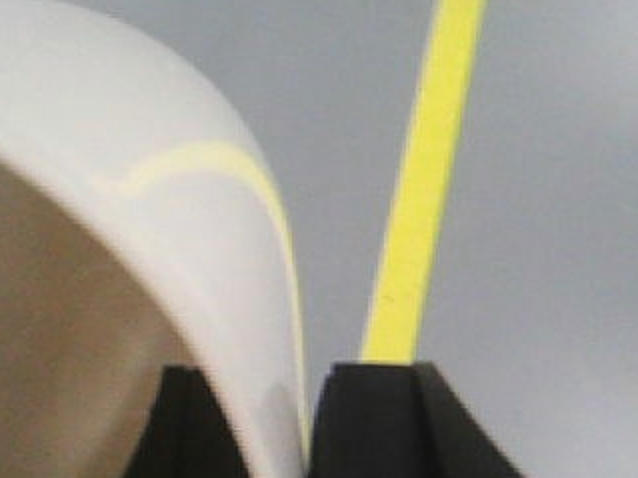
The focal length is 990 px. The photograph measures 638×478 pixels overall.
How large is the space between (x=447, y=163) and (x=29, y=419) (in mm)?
1095

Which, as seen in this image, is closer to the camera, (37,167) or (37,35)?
(37,167)

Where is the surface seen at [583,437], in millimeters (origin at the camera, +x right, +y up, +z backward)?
(288, -215, -1111)

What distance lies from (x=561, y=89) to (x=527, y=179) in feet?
0.45

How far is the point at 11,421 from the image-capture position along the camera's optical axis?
0.18 meters

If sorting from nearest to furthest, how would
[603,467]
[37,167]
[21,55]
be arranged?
[37,167] → [21,55] → [603,467]

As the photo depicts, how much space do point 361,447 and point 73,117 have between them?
4.4 centimetres

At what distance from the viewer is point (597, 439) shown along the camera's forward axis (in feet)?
3.64

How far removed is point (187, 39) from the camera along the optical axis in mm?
1329

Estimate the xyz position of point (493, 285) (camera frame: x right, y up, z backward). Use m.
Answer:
(0.206, -0.054, -1.184)

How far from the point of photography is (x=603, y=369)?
114.0 centimetres

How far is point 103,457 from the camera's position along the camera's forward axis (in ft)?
0.59

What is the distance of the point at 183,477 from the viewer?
0.312 ft

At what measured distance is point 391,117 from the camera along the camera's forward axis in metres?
1.27

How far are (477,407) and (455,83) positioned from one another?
0.48 m

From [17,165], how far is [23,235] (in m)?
0.10

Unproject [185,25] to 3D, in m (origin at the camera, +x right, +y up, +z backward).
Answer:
(-0.184, 0.294, -1.338)

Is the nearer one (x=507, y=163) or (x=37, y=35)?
(x=37, y=35)

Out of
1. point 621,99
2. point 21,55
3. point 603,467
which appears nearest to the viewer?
point 21,55

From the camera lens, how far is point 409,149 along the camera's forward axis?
4.138ft

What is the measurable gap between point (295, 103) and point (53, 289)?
1121 millimetres

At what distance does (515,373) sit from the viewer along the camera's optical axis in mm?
1142

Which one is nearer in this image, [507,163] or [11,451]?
[11,451]
